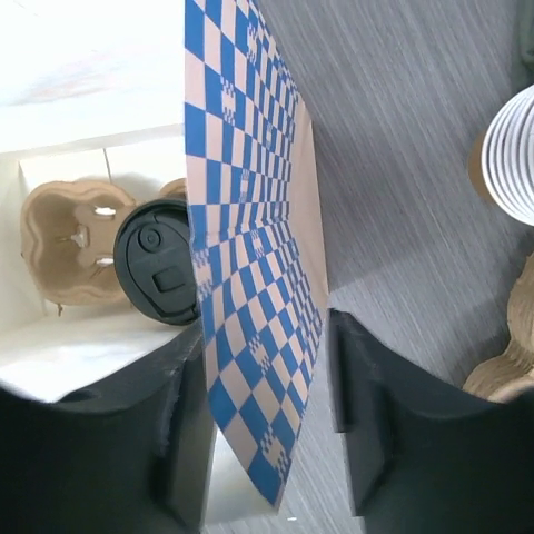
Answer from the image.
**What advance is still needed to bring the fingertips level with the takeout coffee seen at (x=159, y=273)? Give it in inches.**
Approx. 3.9 in.

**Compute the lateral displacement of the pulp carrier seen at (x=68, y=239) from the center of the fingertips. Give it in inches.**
Should be 7.7 in left.

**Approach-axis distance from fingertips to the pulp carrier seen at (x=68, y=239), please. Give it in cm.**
I'd say 18.8 cm.

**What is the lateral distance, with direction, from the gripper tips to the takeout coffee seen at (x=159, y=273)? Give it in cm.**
My estimate is 8.1 cm left.

